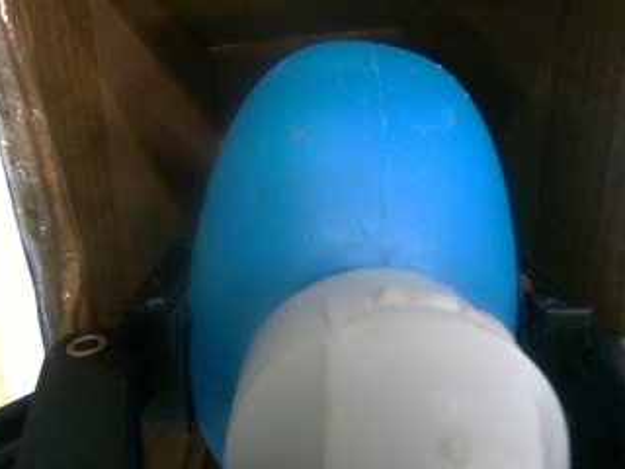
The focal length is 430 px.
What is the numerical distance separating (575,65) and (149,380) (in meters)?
0.10

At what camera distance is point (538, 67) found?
96 mm

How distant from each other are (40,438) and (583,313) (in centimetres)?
8.3

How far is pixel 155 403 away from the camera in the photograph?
0.244 ft

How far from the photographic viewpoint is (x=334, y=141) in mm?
65

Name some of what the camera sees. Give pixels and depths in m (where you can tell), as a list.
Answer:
- blue bottle (352, 196): 0.065 m
- white cap (397, 378)

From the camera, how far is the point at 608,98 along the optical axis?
7.8cm

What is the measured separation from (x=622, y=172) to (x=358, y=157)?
0.04 meters

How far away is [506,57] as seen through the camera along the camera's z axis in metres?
0.10

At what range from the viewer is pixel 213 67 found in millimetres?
216

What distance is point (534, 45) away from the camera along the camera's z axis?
99mm

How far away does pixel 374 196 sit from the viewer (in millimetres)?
65

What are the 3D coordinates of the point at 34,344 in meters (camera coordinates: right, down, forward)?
(-0.172, 0.068, 0.253)

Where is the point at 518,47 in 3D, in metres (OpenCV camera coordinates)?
(0.047, -0.043, 0.098)

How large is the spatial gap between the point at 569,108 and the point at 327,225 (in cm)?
5.4
